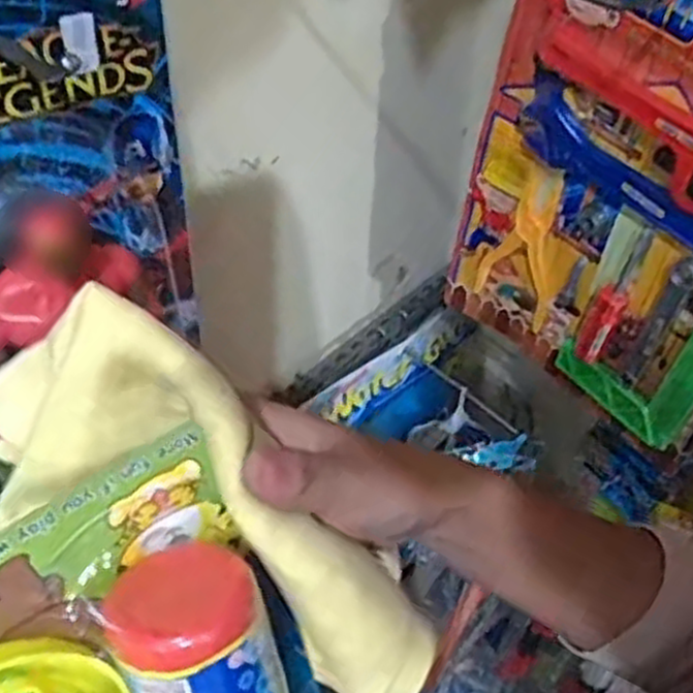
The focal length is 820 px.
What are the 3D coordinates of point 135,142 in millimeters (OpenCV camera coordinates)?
(-89, -86, 359)

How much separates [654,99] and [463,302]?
0.935 feet

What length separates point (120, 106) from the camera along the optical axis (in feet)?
1.132

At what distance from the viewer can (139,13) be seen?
1.070 feet

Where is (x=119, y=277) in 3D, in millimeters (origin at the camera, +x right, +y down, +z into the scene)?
(-100, -30, 372)

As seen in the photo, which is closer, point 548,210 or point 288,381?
point 548,210

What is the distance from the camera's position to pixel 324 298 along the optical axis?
2.781 feet

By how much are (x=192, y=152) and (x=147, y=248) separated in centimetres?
23.9

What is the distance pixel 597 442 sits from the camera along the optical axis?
788mm

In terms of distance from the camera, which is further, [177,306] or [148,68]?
[177,306]

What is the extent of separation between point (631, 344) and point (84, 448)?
1.546 ft

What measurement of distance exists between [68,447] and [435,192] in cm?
68.6

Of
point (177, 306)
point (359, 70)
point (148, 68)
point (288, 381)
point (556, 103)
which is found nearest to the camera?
point (148, 68)

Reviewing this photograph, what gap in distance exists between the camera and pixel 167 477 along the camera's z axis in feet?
0.881

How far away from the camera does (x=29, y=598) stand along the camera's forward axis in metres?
0.246

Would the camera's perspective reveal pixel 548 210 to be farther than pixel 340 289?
No

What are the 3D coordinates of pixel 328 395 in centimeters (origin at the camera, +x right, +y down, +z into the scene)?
(-1.7, 5.1, 83.3)

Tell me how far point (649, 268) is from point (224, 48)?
0.331m

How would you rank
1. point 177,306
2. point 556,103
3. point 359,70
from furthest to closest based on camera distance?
point 359,70
point 556,103
point 177,306

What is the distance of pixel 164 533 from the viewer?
27.4cm

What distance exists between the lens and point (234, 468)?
0.839 ft

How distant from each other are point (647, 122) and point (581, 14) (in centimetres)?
7.8

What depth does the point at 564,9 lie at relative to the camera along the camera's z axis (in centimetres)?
52.5
